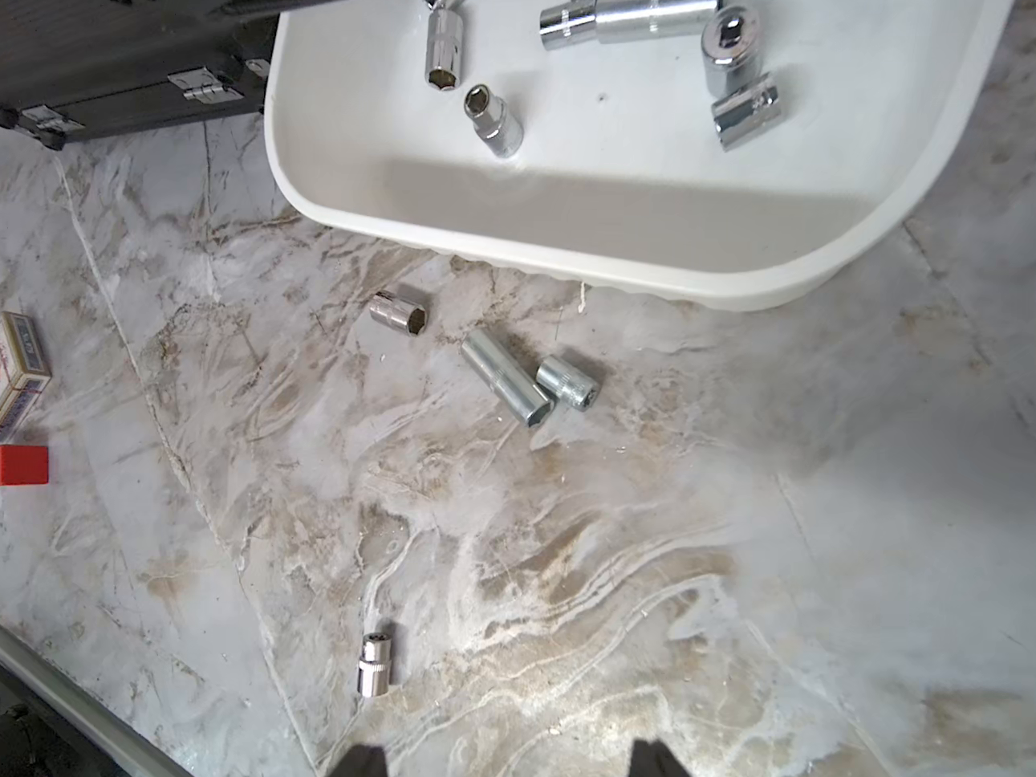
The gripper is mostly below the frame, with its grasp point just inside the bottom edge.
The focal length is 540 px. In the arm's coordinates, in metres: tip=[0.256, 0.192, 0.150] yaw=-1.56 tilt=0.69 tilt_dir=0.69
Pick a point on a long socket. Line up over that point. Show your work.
Long socket: at (507, 376)
Going straight down, the gripper lands at: (671, 618)
Error right in the picture ≈ -0.064 m
Error up in the picture ≈ 0.093 m
Picture right, in the arm's axes = (cos(yaw), sin(yaw)) = (cos(-1.56), sin(-1.56)) = (0.011, -1.000)
Picture up, in the arm's axes = (-sin(yaw), cos(yaw)) = (1.000, 0.011)
Move = error right * picture right + error up * picture up = -0.064 * (0.011, -1.000) + 0.093 * (1.000, 0.011) = (0.092, 0.065) m
Target = tip + move = (0.256, 0.192) + (0.092, 0.065) = (0.348, 0.257) m
Length of the move = sqrt(0.092^2 + 0.065^2) = 0.113 m
Lined up before moving (within 0.02 m)? 0.113 >= 0.02, so no
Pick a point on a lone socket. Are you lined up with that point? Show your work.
Lone socket: at (375, 664)
Going straight down, the gripper lands at: (671, 618)
Error right in the picture ≈ -0.139 m
Error up in the picture ≈ -0.032 m
Picture right, in the arm's axes = (cos(yaw), sin(yaw)) = (cos(-1.56), sin(-1.56)) = (0.011, -1.000)
Picture up, in the arm's axes = (-sin(yaw), cos(yaw)) = (1.000, 0.011)
Move = error right * picture right + error up * picture up = -0.139 * (0.011, -1.000) + (-0.032) * (1.000, 0.011) = (-0.034, 0.139) m
Target = tip + move = (0.256, 0.192) + (-0.034, 0.139) = (0.222, 0.331) m
Length of the move = sqrt((-0.034)^2 + 0.139^2) = 0.143 m
Lined up (within 0.02 m)? 0.143 >= 0.02, so no
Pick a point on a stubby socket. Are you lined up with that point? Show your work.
Stubby socket: at (570, 380)
Going straight down, the gripper lands at: (671, 618)
Error right in the picture ≈ -0.037 m
Error up in the picture ≈ 0.089 m
Picture right, in the arm's axes = (cos(yaw), sin(yaw)) = (cos(-1.56), sin(-1.56)) = (0.011, -1.000)
Picture up, in the arm's axes = (-sin(yaw), cos(yaw)) = (1.000, 0.011)
Move = error right * picture right + error up * picture up = -0.037 * (0.011, -1.000) + 0.089 * (1.000, 0.011) = (0.089, 0.038) m
Target = tip + move = (0.256, 0.192) + (0.089, 0.038) = (0.345, 0.230) m
Length of the move = sqrt(0.089^2 + 0.038^2) = 0.097 m
Lined up (within 0.02 m)? 0.097 >= 0.02, so no
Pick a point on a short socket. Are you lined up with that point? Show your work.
Short socket: at (399, 311)
Going straight down, the gripper lands at: (671, 618)
Error right in the picture ≈ -0.124 m
Error up in the picture ≈ 0.128 m
Picture right, in the arm's axes = (cos(yaw), sin(yaw)) = (cos(-1.56), sin(-1.56)) = (0.011, -1.000)
Picture up, in the arm's axes = (-sin(yaw), cos(yaw)) = (1.000, 0.011)
Move = error right * picture right + error up * picture up = -0.124 * (0.011, -1.000) + 0.128 * (1.000, 0.011) = (0.127, 0.125) m
Target = tip + move = (0.256, 0.192) + (0.127, 0.125) = (0.383, 0.317) m
Length of the move = sqrt(0.127^2 + 0.125^2) = 0.178 m
Lined up (within 0.02 m)? 0.178 >= 0.02, so no
